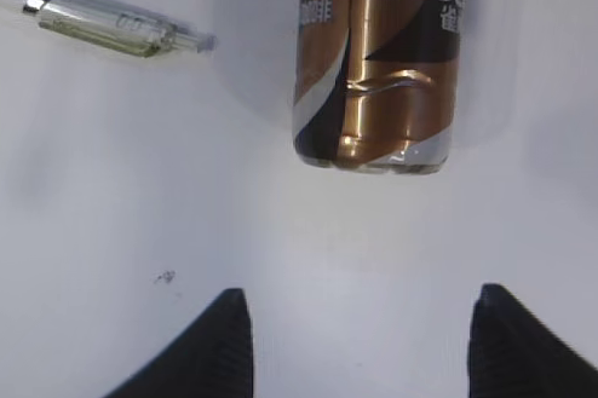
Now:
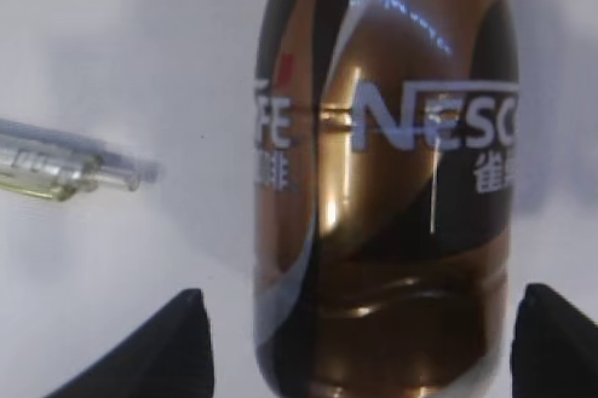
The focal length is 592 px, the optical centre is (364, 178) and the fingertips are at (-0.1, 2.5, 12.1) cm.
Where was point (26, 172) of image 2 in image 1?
[126, 31]
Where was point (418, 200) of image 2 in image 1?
[409, 25]
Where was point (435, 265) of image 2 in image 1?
[418, 66]
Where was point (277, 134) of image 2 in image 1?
out of view
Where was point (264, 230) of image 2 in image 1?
[309, 53]
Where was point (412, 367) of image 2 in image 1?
[403, 126]
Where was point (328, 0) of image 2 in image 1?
out of view
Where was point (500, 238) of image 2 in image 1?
[453, 64]
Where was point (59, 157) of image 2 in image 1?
[149, 23]
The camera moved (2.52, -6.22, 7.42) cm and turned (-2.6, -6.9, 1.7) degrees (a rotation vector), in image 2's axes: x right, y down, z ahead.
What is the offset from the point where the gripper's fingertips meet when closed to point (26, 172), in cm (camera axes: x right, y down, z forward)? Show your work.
In image 1: (126, 31)
Lens distortion: small
Without the rotation = (126, 31) rotated by (2.6, 6.9, -1.7) degrees = (199, 15)
Disparity in x = 199 − 26 = 173 px
Pixels from centre = 199 − 364 = -165 px
Depth = (focal length × move right − pixels from centre × move ahead) / disparity = (592 × 2.52 − (-165) × 7.42) / 173 = (1491.84 − (-1224.3)) / 173 = 2716.14 / 173 = 15.7 cm
Right of the camera = (x − centre x) × depth / focal length = (26 − 364) × 15.7 / 592 = -9.0 cm
Down from the camera = (y − centre y) × depth / focal length = (172 − 178) × 15.7 / 592 = -0.2 cm
Offset = (right, down, depth) − fingertips = (-9.0, -0.2, 15.7) − (-0.1, 2.5, 12.1) = (-8.9, -2.7, 3.6) cm
If I closed now, would that point be between the fingertips? no
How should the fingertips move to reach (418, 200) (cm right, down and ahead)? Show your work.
In image 1: (409, 25)
Lens distortion: small
Without the rotation = (409, 25) rotated by (2.6, 6.9, -1.7) degrees = (478, -9)
Disparity in y = -9 − 200 = -209 px
Pixels from centre = -9 − 178 = -187 px
Depth = (focal length × move down − pixels from centre × move ahead) / disparity = (592 × (-6.22) − (-187) × 7.42) / (-209) = (-3682.24 − (-1387.54)) / (-209) = -2294.7 / (-209) = 11.0 cm
Right of the camera = (x − centre x) × depth / focal length = (418 − 364) × 11.0 / 592 = 1.0 cm
Down from the camera = (y − centre y) × depth / focal length = (200 − 178) × 11.0 / 592 = 0.4 cm
Offset = (right, down, depth) − fingertips = (1.0, 0.4, 11.0) − (-0.1, 2.5, 12.1) = (1.1, -2.1, -1.1) cm
If I closed now, would that point be between the fingertips? no
